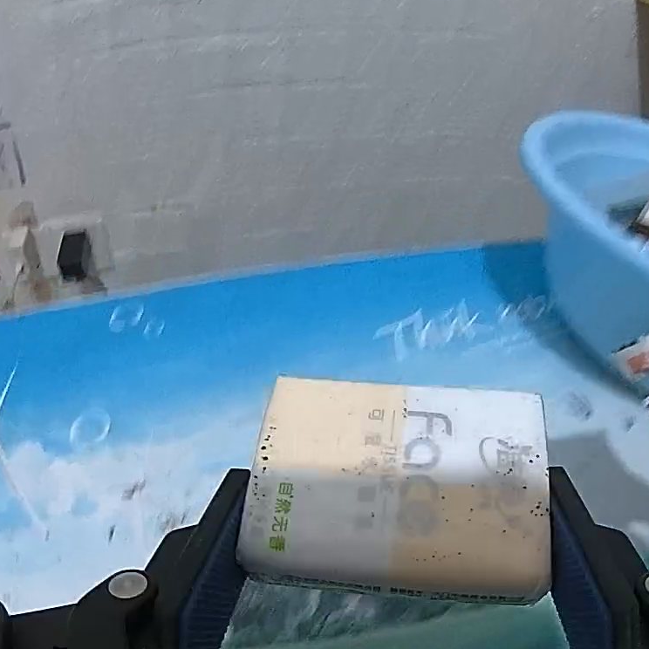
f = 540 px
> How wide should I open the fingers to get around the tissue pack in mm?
around 60mm
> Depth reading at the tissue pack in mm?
around 104mm
